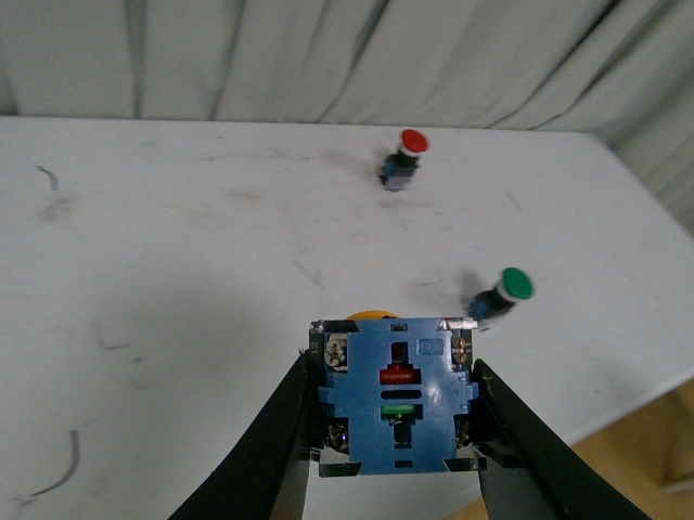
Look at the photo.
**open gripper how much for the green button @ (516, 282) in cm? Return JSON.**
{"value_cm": 3.0}

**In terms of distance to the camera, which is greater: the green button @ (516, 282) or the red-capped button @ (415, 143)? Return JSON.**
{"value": "red-capped button"}

